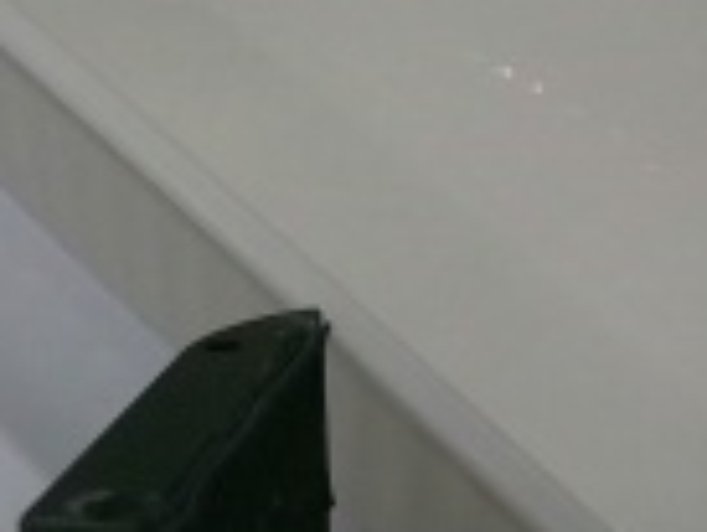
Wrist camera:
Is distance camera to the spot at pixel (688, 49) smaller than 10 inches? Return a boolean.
true
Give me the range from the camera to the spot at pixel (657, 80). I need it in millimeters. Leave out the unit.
186
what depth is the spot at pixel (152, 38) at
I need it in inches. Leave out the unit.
7.3
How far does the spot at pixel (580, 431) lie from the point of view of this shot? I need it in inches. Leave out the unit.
5.5
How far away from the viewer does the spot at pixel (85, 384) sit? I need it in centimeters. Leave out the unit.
14.5
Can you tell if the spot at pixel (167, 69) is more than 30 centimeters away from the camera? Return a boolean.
false
